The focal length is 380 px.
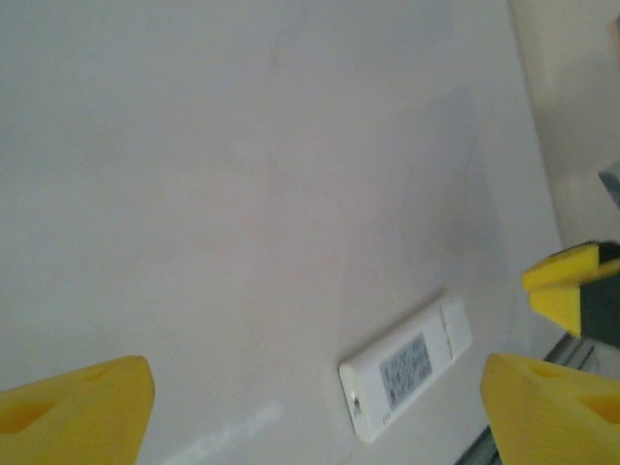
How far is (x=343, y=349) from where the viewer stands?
0.267 meters

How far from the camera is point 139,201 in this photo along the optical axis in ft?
0.623

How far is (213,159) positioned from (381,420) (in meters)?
0.203

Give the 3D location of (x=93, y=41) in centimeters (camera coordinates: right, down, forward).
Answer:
(-10.8, -9.5, 18.7)

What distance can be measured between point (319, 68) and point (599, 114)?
0.583 meters

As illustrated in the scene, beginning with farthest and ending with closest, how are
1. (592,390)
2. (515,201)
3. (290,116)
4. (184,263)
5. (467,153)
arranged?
(515,201)
(467,153)
(290,116)
(184,263)
(592,390)

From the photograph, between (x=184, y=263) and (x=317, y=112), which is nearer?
(x=184, y=263)

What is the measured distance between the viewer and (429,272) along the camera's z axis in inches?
13.93

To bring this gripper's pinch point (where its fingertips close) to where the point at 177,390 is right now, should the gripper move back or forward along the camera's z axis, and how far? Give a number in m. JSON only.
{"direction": "forward", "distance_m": 0.095}

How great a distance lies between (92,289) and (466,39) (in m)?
0.529

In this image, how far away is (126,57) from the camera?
0.196 m

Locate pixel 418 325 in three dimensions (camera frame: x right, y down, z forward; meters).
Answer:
(0.087, 0.075, 0.306)

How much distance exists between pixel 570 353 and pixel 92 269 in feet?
2.156

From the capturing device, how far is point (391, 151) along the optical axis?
1.126 feet

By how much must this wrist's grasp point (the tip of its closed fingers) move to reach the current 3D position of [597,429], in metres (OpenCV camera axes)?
(0.043, -0.004, -0.035)

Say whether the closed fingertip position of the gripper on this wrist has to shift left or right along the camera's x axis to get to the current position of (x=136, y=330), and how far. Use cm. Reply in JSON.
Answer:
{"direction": "left", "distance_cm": 8.4}

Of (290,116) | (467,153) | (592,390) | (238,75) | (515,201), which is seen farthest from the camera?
(515,201)

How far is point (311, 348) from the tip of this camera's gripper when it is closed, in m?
0.160

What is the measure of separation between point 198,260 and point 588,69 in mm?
736

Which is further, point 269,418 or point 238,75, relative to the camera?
point 238,75

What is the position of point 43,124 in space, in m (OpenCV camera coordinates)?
(-0.119, -0.048, 0.167)

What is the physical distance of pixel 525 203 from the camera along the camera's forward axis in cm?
55.0

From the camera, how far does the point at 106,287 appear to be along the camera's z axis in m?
0.174

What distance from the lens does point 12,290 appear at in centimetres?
15.2

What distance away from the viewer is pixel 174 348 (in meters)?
0.191

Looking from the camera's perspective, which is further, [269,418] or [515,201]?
[515,201]

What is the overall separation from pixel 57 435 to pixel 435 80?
451mm
